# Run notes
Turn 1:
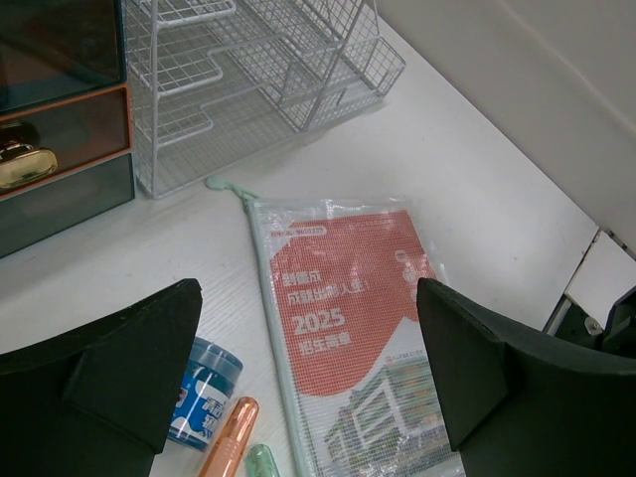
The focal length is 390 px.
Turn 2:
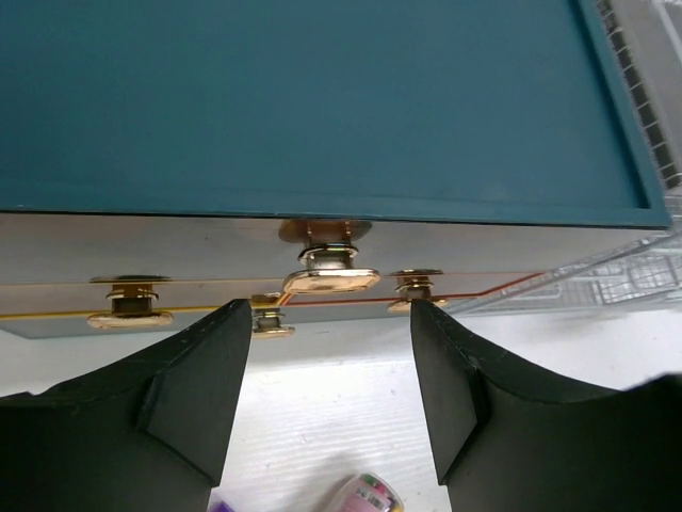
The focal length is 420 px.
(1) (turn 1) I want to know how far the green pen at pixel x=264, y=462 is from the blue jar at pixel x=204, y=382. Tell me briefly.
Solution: Estimated: 10 cm.
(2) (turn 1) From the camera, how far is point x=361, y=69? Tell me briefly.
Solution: Looks like 64 cm.
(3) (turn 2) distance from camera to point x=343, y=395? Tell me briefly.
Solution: 36 cm or so.
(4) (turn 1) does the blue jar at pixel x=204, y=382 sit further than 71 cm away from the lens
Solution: Nope
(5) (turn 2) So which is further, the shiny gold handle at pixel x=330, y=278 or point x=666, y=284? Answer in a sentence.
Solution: I think point x=666, y=284.
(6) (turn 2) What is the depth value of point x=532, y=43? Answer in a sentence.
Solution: I'd estimate 21 cm.
